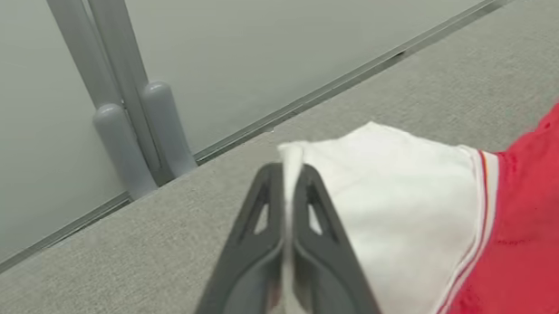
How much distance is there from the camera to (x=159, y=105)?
0.606m

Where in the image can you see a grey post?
[92,23]

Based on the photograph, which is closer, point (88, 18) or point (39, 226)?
point (88, 18)

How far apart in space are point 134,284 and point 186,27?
38.8 centimetres

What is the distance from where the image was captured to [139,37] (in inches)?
20.81

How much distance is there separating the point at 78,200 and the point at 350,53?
1.677ft

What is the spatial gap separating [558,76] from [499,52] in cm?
5.9

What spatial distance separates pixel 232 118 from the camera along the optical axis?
0.713 m

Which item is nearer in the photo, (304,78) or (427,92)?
(427,92)

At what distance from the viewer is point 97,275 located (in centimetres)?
26.5

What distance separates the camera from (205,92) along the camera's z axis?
0.645 meters

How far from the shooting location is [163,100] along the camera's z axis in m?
0.607

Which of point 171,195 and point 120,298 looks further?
point 171,195

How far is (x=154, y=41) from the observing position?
54.4 centimetres

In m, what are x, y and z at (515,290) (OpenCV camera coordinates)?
(0.127, 0.072, 0.239)

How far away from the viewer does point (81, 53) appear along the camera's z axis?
49.7cm

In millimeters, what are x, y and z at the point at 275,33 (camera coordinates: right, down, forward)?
(-5, -184, 655)

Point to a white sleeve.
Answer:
(400,223)

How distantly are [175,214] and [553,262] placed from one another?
229mm
